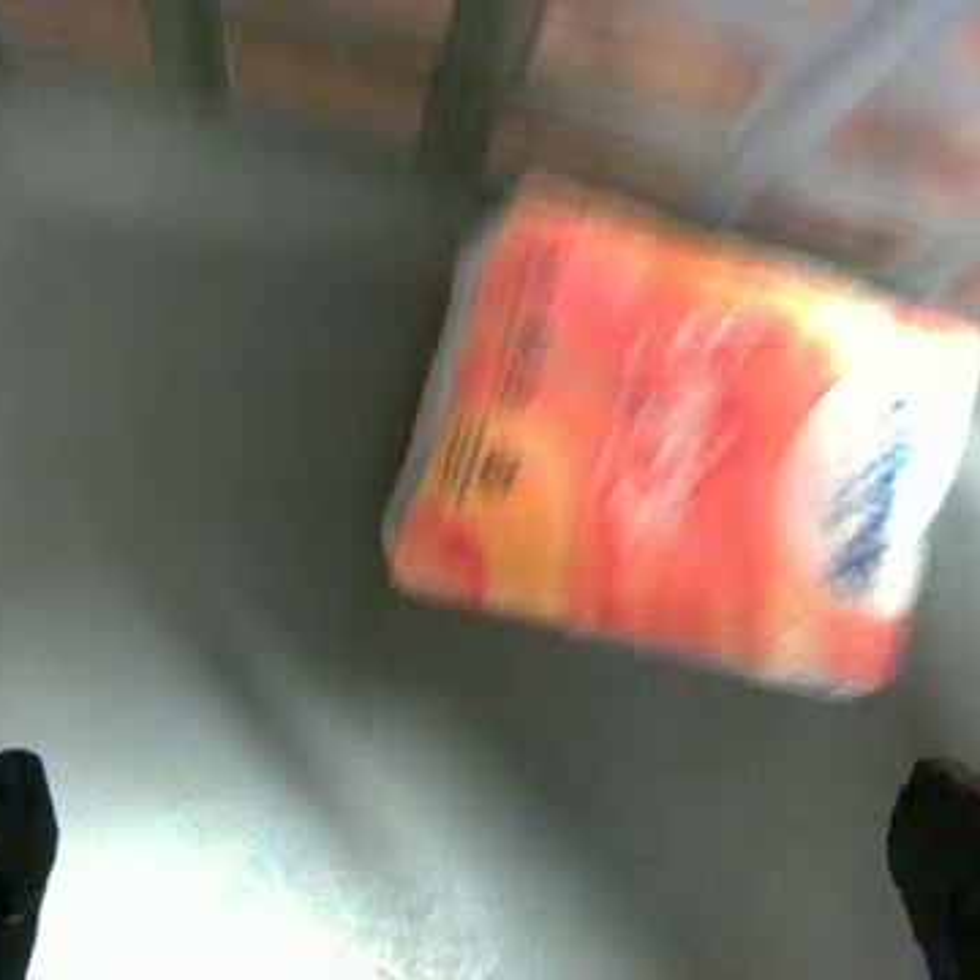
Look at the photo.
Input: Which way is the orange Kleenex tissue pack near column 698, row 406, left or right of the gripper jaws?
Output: right
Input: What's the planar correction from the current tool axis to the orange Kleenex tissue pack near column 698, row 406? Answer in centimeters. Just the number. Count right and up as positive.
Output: 3.1, 3.1
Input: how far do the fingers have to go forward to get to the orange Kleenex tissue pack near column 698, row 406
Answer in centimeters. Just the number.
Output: 3.8
